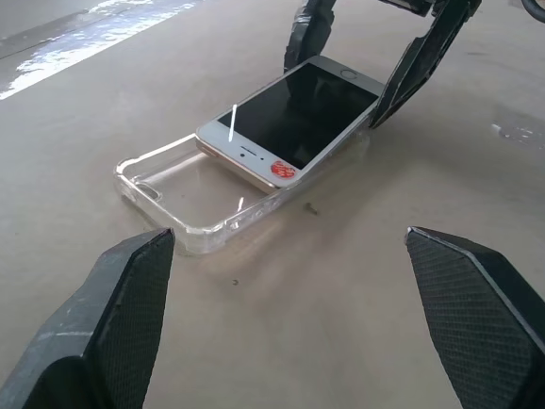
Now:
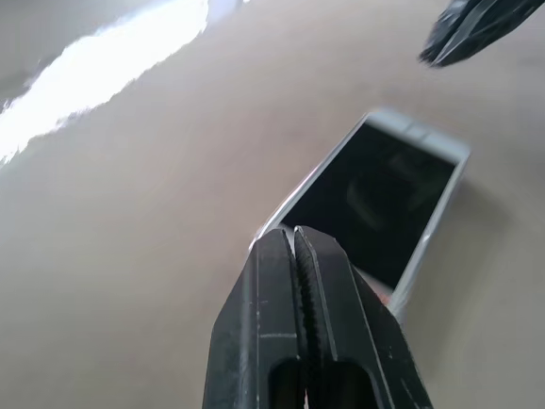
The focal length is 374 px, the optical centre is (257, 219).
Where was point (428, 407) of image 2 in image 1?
on the gripper
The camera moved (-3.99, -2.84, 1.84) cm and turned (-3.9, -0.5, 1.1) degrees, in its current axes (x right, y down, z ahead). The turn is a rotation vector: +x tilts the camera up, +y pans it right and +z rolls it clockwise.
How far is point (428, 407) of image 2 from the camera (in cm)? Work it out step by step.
Same point in image 1: it moves with the camera, so can't triangulate
Depth ≈ 5.3 cm
